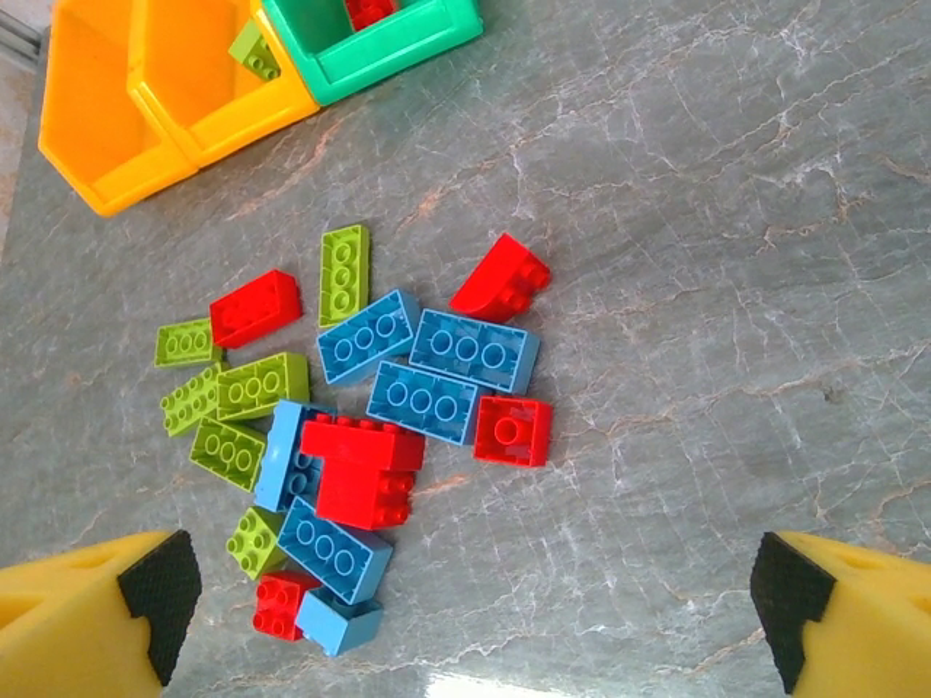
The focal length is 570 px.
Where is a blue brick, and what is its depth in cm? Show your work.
Location: (380, 330)
Edges: (323, 368), (419, 310)
Span in pixels = sqrt((419 - 323)**2 + (368 - 310)**2) = 112 px
True span ~ 6.8 cm
Distance from the camera = focal length * true span / span in pixels = 570 * 6.8 / 112 = 34.6 cm
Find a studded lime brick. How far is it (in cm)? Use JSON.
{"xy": [344, 255], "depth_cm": 37.1}
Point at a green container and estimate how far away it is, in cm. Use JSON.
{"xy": [341, 61], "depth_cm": 35.4}
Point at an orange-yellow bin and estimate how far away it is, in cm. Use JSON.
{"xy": [230, 119], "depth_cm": 39.7}
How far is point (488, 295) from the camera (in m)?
0.287
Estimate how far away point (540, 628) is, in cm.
27.5
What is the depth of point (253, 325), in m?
0.375
